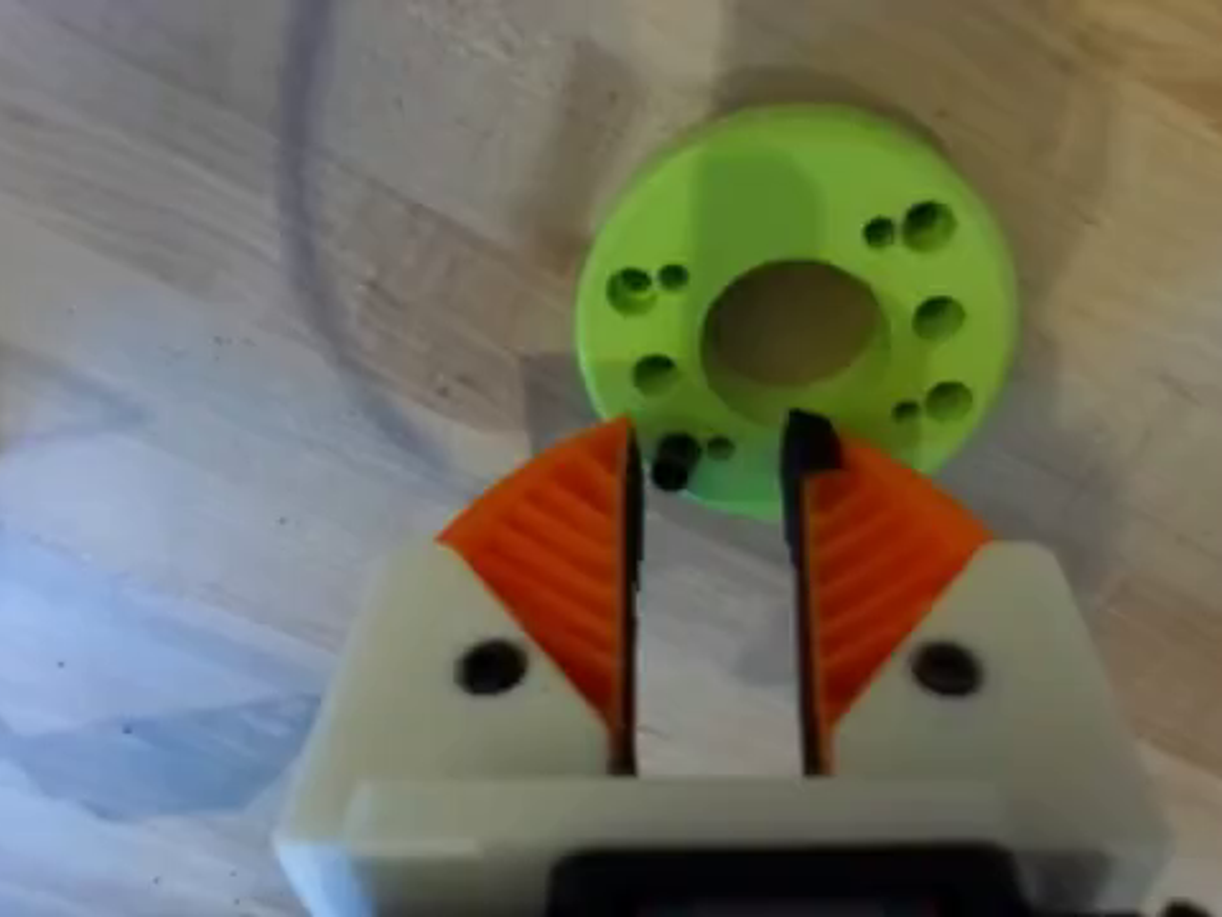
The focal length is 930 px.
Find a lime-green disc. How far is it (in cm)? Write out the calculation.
Position in the image: (803, 182)
Endpoints: (581, 368), (1003, 241)
Apparent span = sqrt((1003 - 581)^2 + (368 - 241)^2) = 441 px
Real span: about 9.3 cm
Distance from the camera = focal length * real span / apparent span = 930 * 9.3 / 441 = 19.6 cm
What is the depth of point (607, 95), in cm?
18.7
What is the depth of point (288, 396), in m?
0.224
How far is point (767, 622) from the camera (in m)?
0.257
